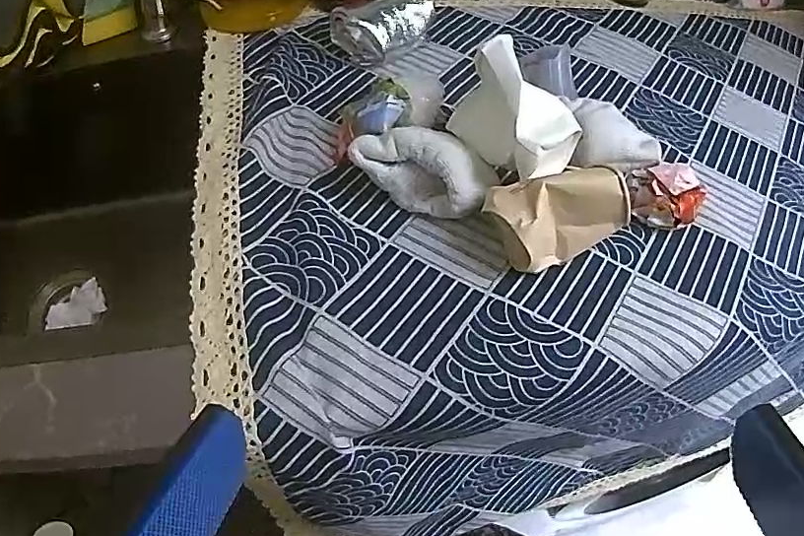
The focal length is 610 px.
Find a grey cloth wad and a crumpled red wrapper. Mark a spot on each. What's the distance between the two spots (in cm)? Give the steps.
Grey cloth wad: at (422, 167), depth ≈ 39.7 cm
Crumpled red wrapper: at (668, 197), depth ≈ 42.2 cm
Difference across the image ≈ 17.3 cm
Depth difference = 42.2 - 39.7 = 2.5 cm
Total distance = sqrt(difference across the image^2 + depth difference^2) = sqrt(17.3^2 + 2.5^2) = 17.5 cm
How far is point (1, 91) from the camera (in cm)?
45.0
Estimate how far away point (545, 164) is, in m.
0.384
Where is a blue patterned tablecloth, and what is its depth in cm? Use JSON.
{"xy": [589, 374], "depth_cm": 36.4}
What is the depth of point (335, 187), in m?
0.423
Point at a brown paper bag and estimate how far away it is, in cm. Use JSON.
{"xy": [555, 217], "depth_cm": 38.6}
